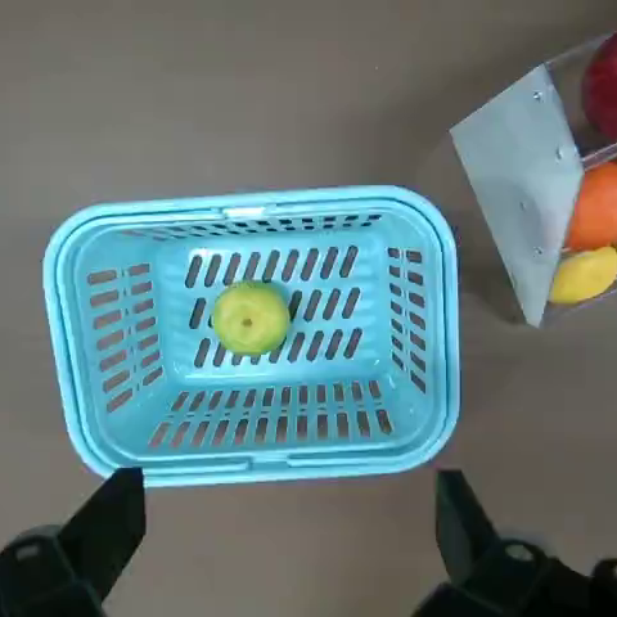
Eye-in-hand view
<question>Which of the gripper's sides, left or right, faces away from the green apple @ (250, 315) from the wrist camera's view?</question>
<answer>right</answer>
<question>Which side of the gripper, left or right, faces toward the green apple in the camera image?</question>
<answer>left</answer>
